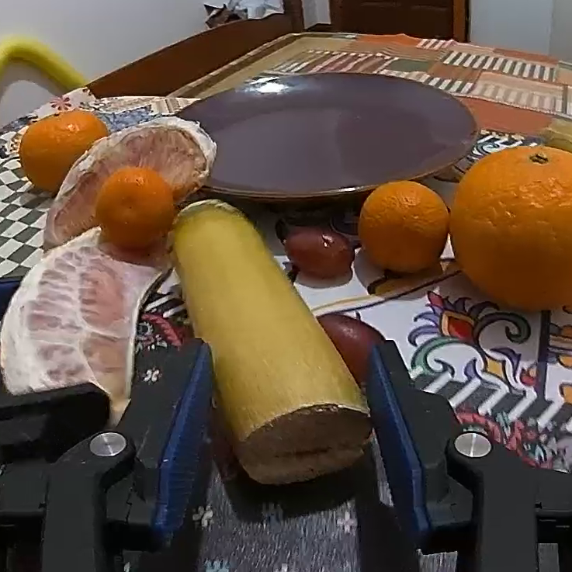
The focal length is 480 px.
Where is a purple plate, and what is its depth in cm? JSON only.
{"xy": [305, 135], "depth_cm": 29.5}
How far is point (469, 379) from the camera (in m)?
0.146
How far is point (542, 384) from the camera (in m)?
0.138
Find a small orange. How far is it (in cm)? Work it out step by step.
Pixel: (404, 219)
Opposite edges: (394, 270), (412, 181)
Span in the image = sqrt((412 - 394)**2 + (270 - 181)**2) = 91 px
Actual span ~ 3.5 cm
Distance = focal length * actual span / span in the image = 480 * 3.5 / 91 = 18.5 cm
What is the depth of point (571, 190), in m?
0.136
